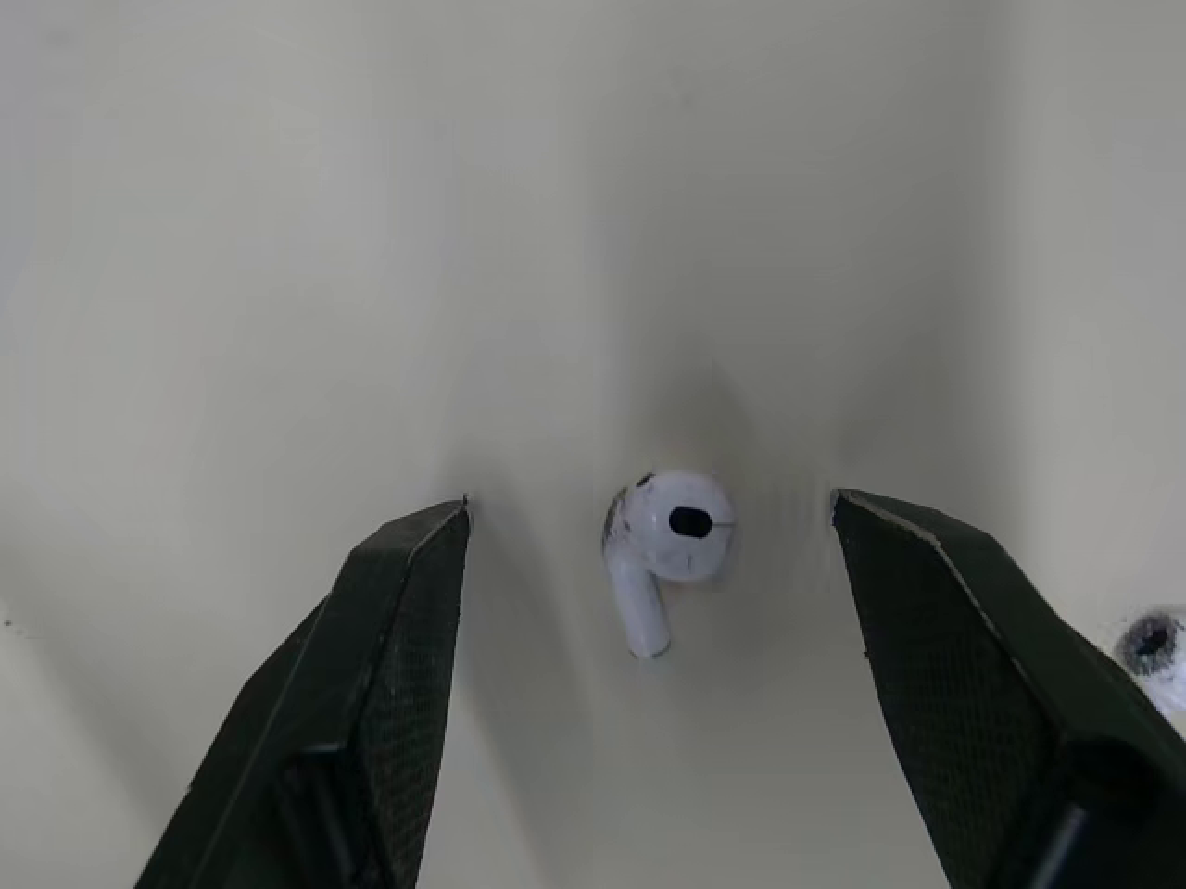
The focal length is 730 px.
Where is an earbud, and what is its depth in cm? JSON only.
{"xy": [664, 536], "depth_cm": 9.8}
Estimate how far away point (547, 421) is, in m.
0.098
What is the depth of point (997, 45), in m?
0.085
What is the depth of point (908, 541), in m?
0.080
